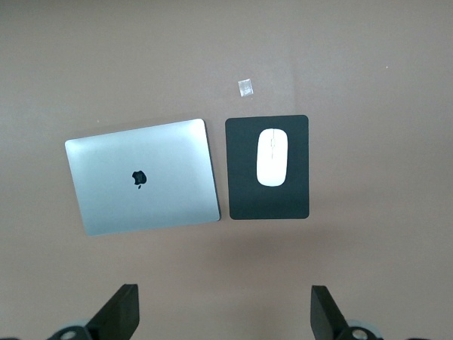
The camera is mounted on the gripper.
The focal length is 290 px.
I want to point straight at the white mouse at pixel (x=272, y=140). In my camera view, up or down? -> up
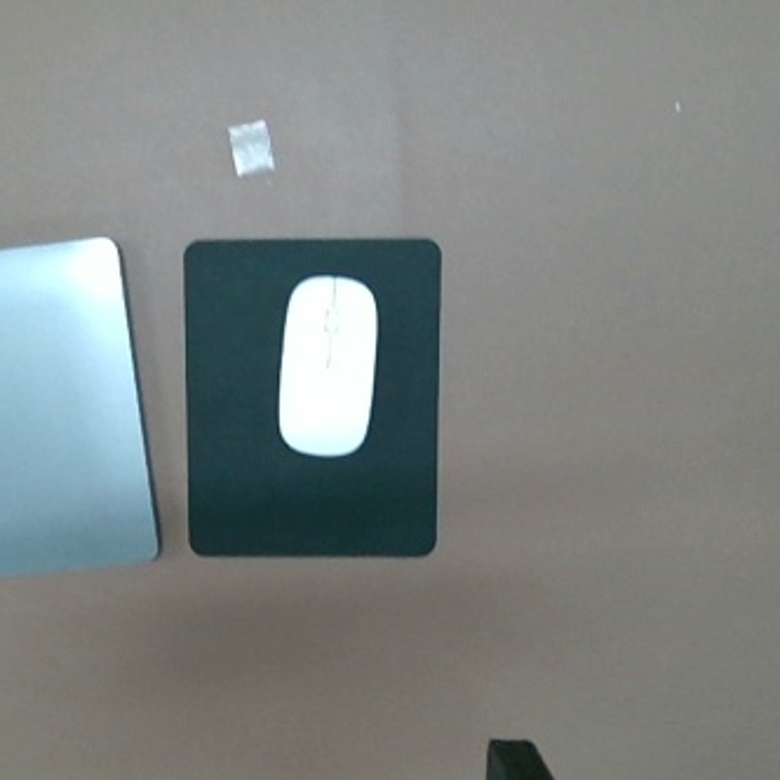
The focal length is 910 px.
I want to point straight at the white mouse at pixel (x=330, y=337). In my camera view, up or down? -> up
